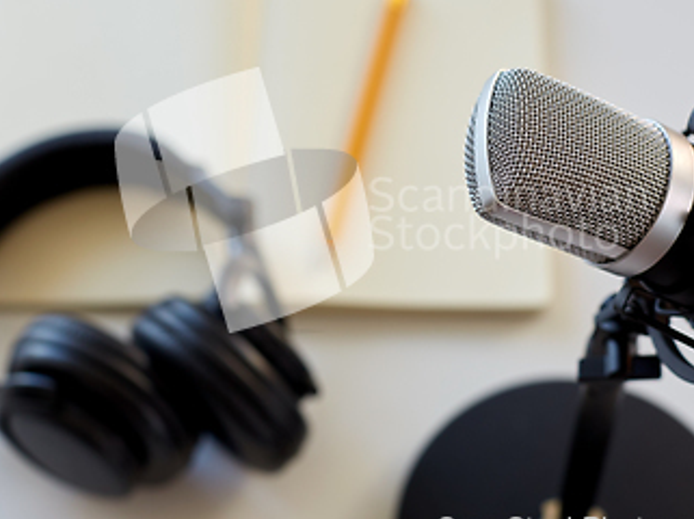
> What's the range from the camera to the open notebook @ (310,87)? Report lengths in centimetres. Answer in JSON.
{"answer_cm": 61.0}
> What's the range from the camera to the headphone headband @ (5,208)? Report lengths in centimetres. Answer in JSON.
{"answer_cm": 56.9}
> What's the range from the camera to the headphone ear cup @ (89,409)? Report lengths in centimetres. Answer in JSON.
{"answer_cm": 47.5}
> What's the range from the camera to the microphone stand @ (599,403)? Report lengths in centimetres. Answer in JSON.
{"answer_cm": 45.2}
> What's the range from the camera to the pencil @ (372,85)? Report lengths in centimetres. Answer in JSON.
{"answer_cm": 60.3}
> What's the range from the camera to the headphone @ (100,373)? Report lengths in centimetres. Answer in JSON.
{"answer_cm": 47.4}
